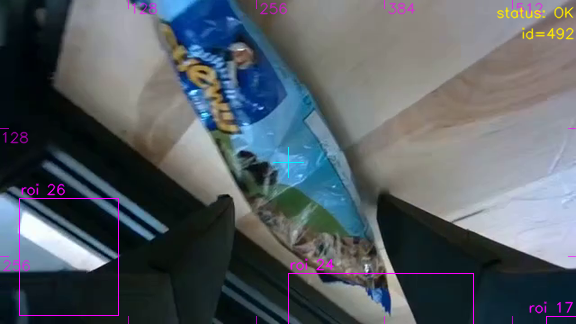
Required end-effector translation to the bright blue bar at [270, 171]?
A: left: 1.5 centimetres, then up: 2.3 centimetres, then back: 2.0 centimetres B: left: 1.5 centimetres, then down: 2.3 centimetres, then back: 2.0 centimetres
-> A
